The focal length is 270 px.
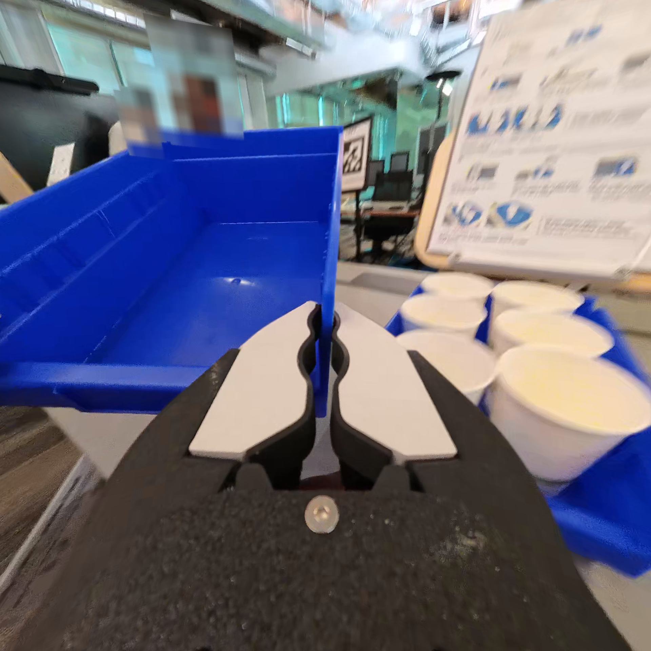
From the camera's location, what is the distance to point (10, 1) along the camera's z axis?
2.836m

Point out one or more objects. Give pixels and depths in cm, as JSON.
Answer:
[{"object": "poster board", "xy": [550, 140], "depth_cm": 39.5}]

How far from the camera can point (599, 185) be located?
36.6cm

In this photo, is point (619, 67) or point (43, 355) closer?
point (43, 355)

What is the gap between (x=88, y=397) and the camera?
140 mm

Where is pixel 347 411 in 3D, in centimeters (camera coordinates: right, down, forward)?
(0.6, 2.3, 7.3)

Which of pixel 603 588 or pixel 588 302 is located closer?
pixel 603 588

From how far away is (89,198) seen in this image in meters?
0.219

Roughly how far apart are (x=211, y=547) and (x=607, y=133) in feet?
1.933

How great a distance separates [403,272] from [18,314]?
751 millimetres

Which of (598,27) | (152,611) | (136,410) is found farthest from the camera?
(598,27)

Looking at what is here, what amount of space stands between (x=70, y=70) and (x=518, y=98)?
5.404m

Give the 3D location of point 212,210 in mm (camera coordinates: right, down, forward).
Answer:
(-147, -149, 353)

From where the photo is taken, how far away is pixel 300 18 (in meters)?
3.782

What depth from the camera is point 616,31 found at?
37.8 cm

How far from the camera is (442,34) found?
13.531 feet

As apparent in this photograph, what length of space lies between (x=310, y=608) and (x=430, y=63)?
6.414 metres

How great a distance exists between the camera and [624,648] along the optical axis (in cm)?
3.9
